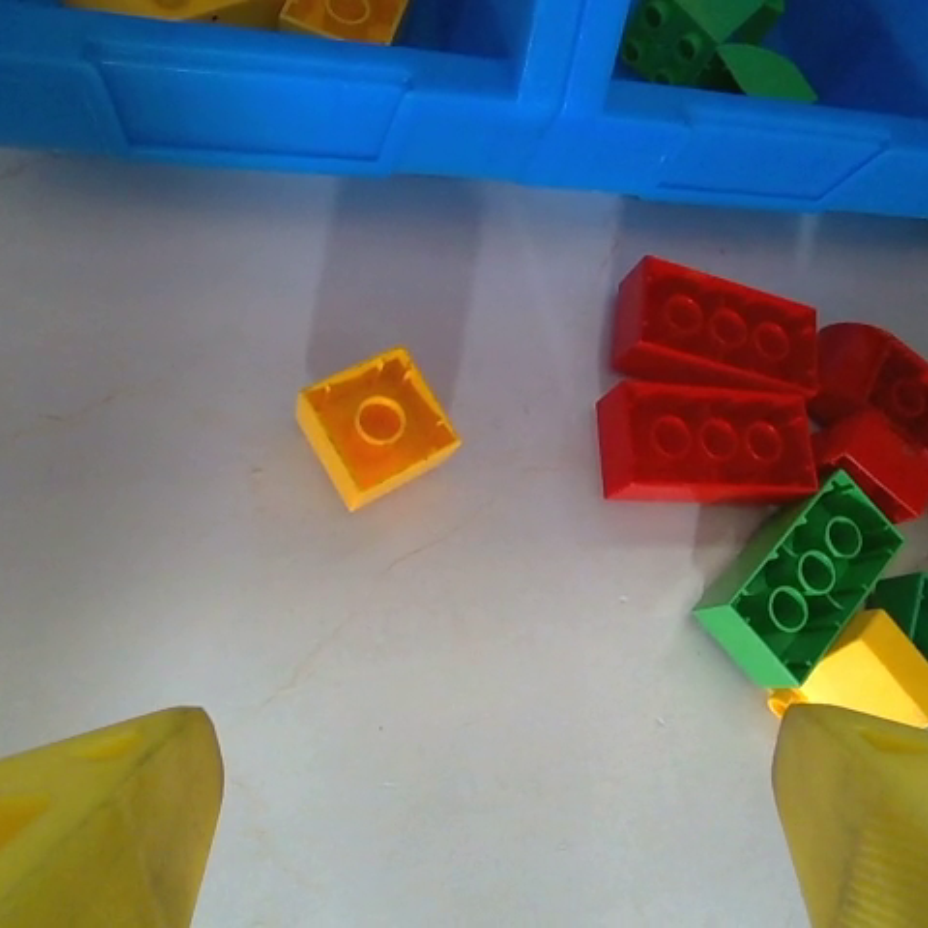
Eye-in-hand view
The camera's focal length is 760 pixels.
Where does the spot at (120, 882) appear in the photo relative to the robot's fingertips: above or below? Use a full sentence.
The spot at (120, 882) appears below the robot's fingertips in the photo.
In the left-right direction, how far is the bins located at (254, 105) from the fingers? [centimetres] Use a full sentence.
Lining my fingers up with the bins located at (254, 105) takes a sideways move of 6 centimetres left.
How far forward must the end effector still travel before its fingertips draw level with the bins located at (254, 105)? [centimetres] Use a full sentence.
The approach-axis offset between the TCP and the bins located at (254, 105) is 13 centimetres.
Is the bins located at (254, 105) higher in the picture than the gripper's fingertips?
Yes.
